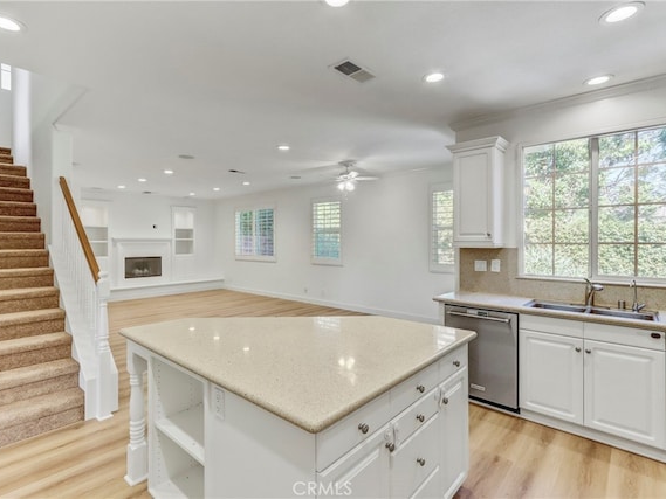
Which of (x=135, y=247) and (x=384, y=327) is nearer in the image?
(x=384, y=327)

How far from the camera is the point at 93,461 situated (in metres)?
2.17

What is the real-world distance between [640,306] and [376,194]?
13.9 ft

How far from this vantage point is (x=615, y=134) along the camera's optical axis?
2868 millimetres

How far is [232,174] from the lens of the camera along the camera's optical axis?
6.09 metres

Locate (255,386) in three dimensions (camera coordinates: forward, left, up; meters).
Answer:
(1.23, 0.28, -0.49)

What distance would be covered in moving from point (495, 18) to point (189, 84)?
6.87 feet

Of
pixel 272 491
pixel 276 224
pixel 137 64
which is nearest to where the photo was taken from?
pixel 272 491

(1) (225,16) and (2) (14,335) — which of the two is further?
(2) (14,335)

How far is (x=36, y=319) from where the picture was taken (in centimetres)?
292

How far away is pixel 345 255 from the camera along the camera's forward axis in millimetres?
6851

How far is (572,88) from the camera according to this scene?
9.06 feet

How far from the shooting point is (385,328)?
2059 mm

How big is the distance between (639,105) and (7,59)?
4497 millimetres

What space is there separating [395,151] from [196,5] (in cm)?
324

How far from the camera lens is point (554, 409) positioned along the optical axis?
2667mm

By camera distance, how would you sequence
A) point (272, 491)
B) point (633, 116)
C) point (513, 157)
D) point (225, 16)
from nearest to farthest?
point (272, 491) < point (225, 16) < point (633, 116) < point (513, 157)

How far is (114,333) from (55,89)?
10.9 ft

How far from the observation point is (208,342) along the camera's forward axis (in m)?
1.75

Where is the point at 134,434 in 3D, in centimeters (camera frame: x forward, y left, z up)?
(198, 116, -108)

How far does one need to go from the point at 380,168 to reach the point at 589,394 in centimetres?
413

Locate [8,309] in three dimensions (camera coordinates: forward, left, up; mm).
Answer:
(2951, 2857, -527)

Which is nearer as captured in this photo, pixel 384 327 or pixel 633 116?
pixel 384 327
